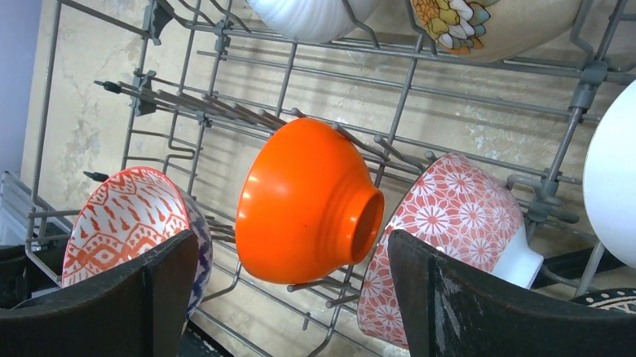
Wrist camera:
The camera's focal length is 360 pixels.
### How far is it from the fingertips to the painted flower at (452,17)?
14.4 cm.

